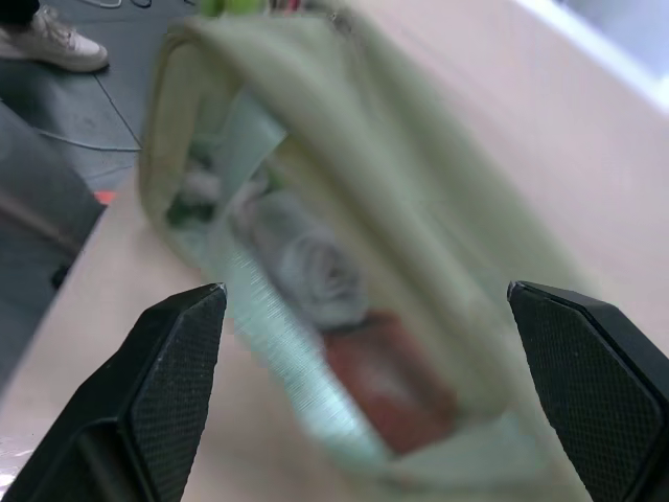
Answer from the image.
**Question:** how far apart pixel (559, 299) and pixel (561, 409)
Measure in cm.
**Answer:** 2.1 cm

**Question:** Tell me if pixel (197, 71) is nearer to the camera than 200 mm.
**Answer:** Yes

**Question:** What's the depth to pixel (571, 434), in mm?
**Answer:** 77 mm

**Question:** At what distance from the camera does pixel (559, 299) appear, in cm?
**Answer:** 8.4 cm

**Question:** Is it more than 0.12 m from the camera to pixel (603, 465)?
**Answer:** No

